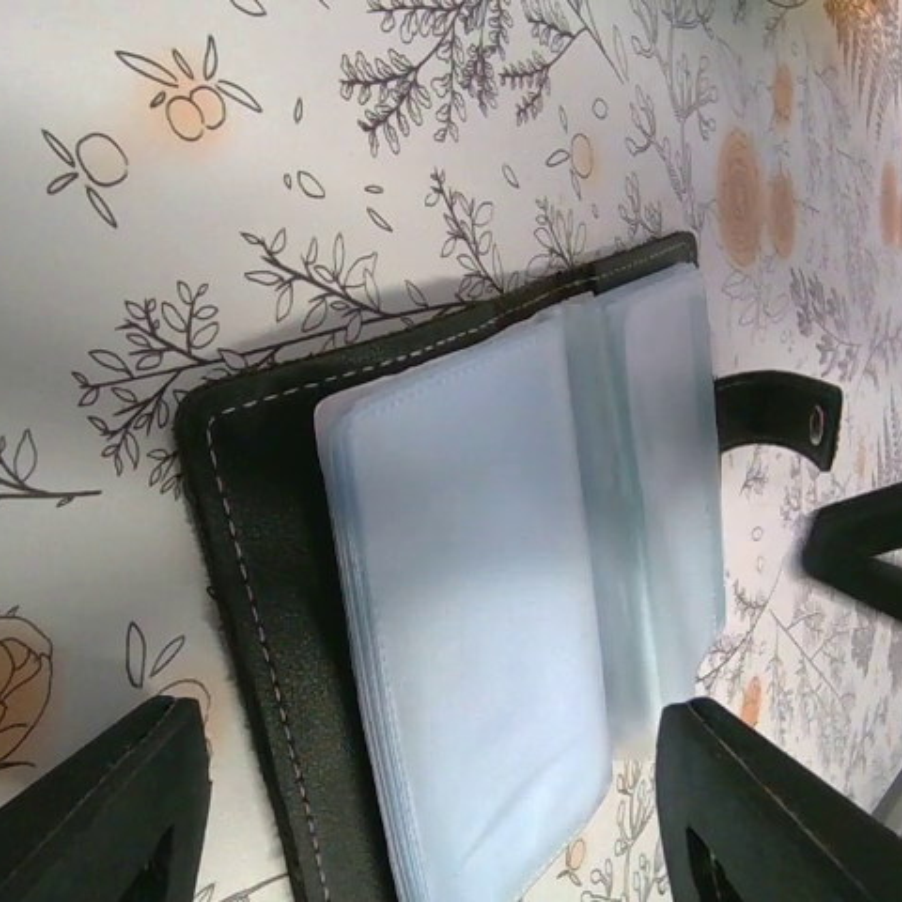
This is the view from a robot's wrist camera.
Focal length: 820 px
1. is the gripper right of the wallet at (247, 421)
yes
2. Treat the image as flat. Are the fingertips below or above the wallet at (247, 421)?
In the image, the fingertips are below the wallet at (247, 421).
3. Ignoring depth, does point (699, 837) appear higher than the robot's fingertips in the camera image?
No.
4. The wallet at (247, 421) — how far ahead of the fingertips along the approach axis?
Roughly 0.8 inches ahead of the tips.
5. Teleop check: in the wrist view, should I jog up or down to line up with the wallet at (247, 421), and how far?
Just 1.3 inches up.
